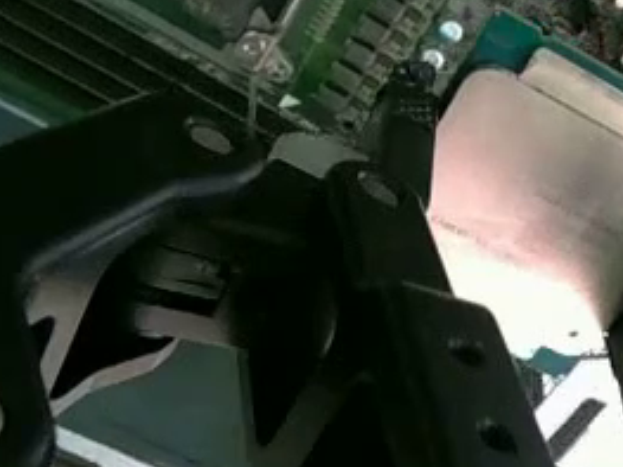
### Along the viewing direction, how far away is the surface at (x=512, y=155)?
Approximately 0.137 meters

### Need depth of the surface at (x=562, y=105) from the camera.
Approximately 0.131 meters

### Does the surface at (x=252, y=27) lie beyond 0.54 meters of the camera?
No

